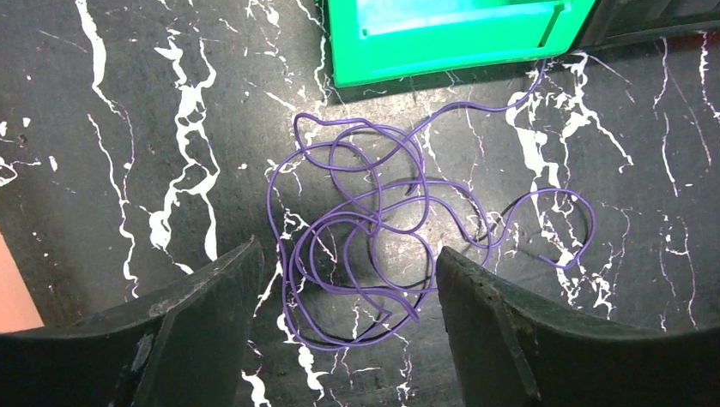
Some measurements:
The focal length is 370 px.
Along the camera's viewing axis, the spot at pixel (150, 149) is 19.6 cm out.
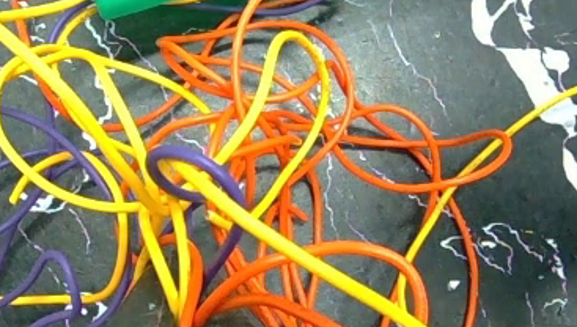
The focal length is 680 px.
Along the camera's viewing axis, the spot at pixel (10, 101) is 18.5 cm out.
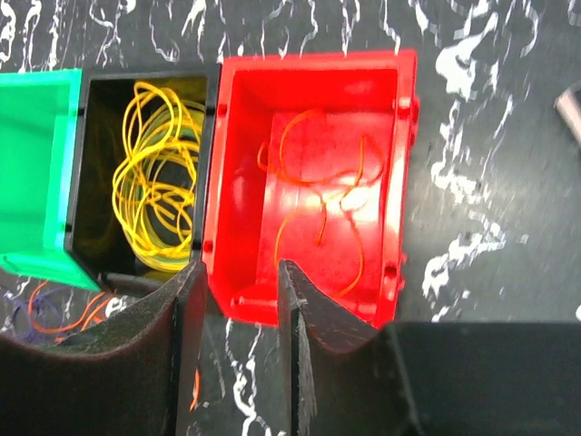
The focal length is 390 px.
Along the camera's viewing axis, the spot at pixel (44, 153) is 38.2 cm out.
